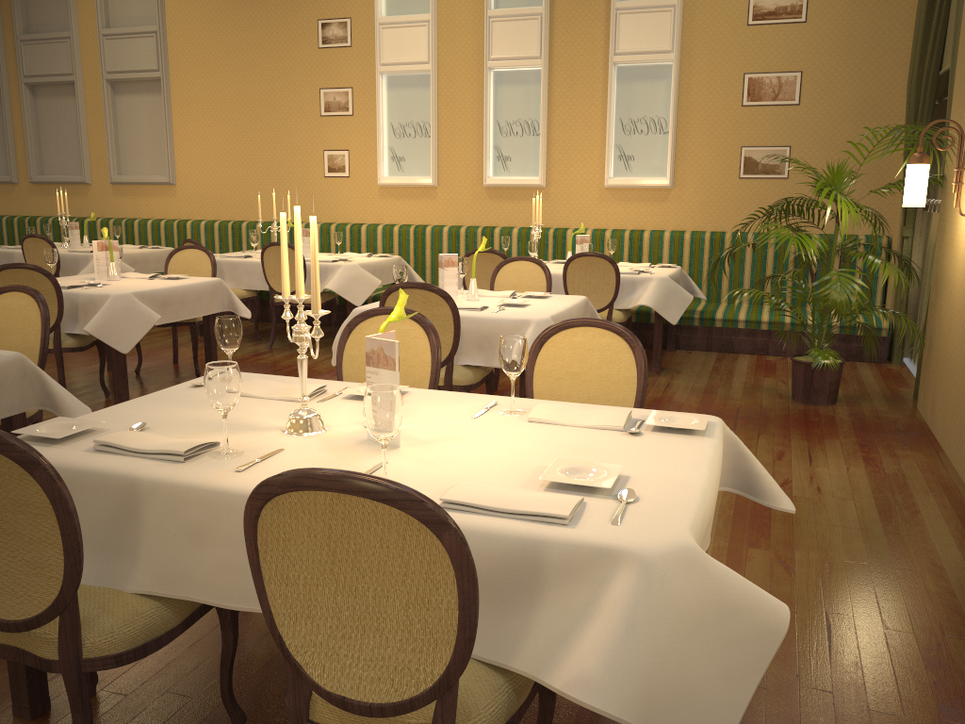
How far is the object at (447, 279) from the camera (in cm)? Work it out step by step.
Edge pixels: (454, 253), (454, 299)
Physical size ≈ 26.9 cm
Size in the image = 299 - 253 = 46 px
Focal length ≈ 840 px
Depth = focal length · physical size / size in the image = 840 · 26.9 / 46 = 491.2 cm
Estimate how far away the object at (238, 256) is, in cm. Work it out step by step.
Edge pixels: (218, 256), (253, 256)
Physical size ≈ 32.3 cm
Size in the image = 253 - 218 = 35 px
Depth = focal length · physical size / size in the image = 840 · 32.3 / 35 = 775.2 cm
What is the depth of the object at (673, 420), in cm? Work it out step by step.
Edge pixels: (647, 417), (707, 423)
Physical size ≈ 16.7 cm
Size in the image = √((707 - 647)² + (423 - 417)²) = 60 px
Depth = focal length · physical size / size in the image = 840 · 16.7 / 60 = 233.8 cm
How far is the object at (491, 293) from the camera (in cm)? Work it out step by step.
Edge pixels: (463, 292), (512, 293)
Physical size ≈ 30.8 cm
Size in the image = √((512 - 463)² + (293 - 292)²) = 49 px
Depth = focal length · physical size / size in the image = 840 · 30.8 / 49 = 528.0 cm
